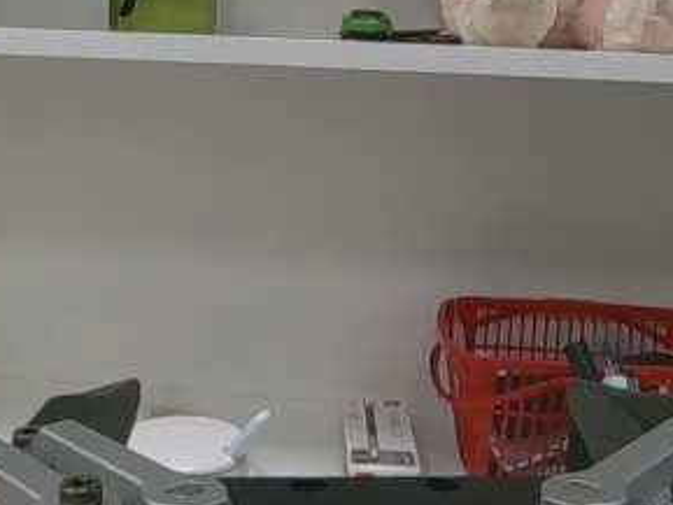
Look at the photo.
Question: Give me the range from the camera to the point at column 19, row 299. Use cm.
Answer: Approximately 86.6 cm.

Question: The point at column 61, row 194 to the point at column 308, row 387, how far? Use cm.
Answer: ~29.2 cm

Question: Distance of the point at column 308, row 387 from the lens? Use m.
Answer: I'd estimate 0.866 m.

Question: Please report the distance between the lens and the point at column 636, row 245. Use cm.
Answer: Somewhere near 82.2 cm.

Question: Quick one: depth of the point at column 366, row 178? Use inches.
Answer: Looks like 32.3 in.

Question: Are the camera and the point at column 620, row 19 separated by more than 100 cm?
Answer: Nope

